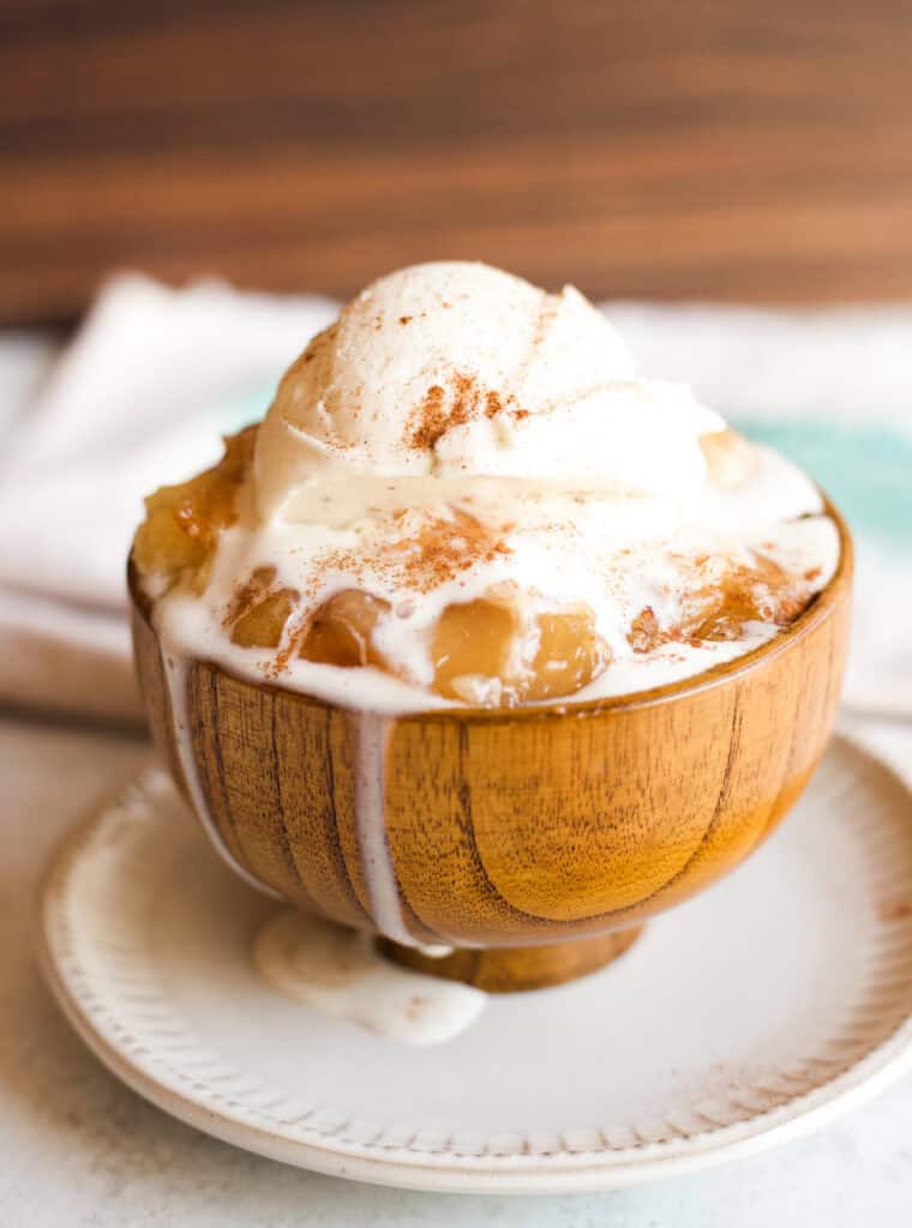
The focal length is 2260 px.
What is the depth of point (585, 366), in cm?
37.2
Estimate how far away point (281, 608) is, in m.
0.347
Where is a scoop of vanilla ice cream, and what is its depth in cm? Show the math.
Position in the image: (469, 398)
Endpoints: (274, 402), (713, 413)
Apparent size = sqrt((713 - 274)**2 + (413 - 402)**2) = 439 px
Real size ~ 7.1 cm
Distance = focal length * real size / apparent size = 2260 * 7.1 / 439 = 36.6 cm
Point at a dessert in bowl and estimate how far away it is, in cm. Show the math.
Position in the image: (490, 631)
Endpoints: (150, 513), (823, 745)
Apparent size = sqrt((823 - 150)**2 + (745 - 513)**2) = 712 px
Real size ~ 11.2 cm
Distance = focal length * real size / apparent size = 2260 * 11.2 / 712 = 35.6 cm
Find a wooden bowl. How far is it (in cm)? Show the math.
Position in the image: (504, 799)
Endpoints: (204, 818), (809, 774)
Apparent size = sqrt((809 - 204)**2 + (818 - 774)**2) = 607 px
Real size ~ 9.3 cm
Distance = focal length * real size / apparent size = 2260 * 9.3 / 607 = 34.6 cm
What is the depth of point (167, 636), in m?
0.354
